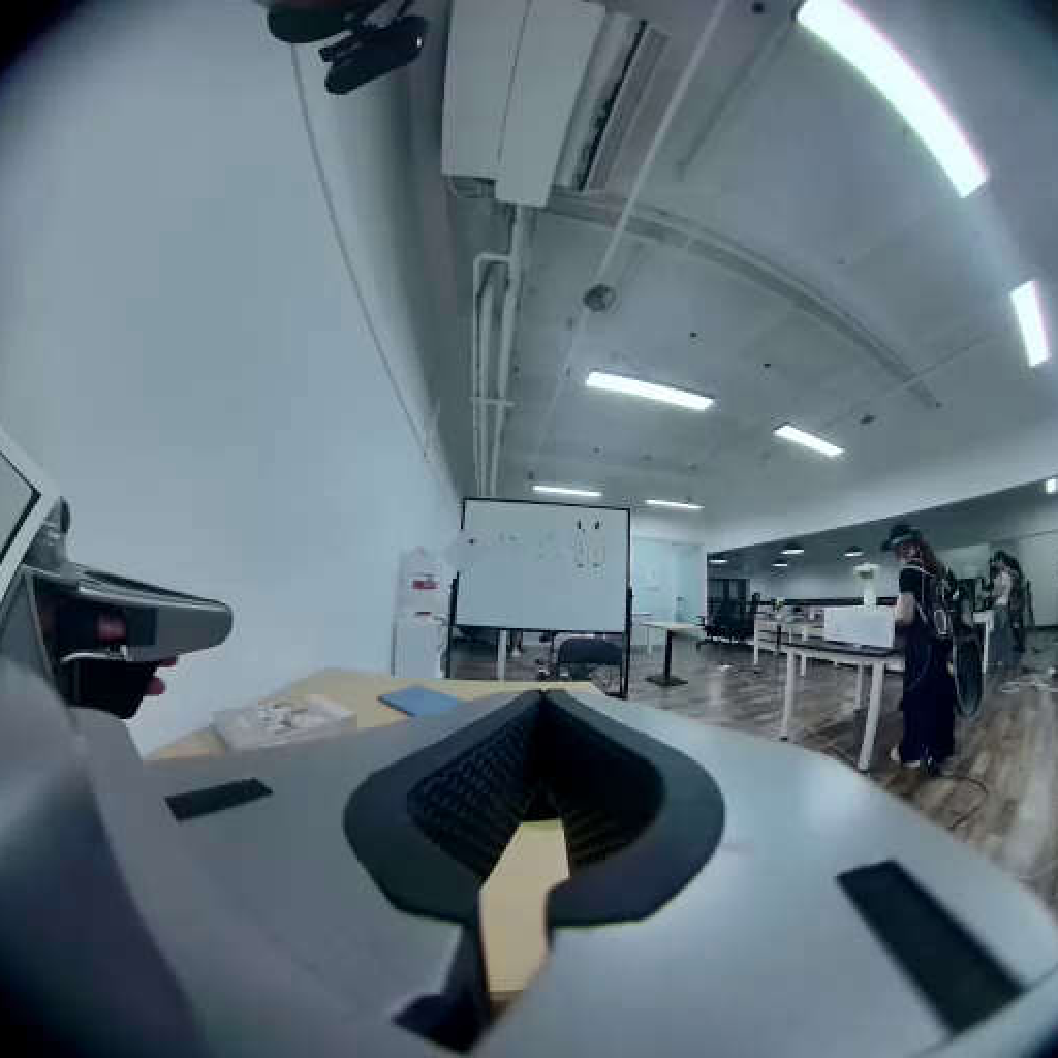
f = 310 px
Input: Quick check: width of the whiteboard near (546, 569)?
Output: 1.194 m wide.
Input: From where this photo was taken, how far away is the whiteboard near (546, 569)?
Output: It's roughly 2.104 m from the lens.
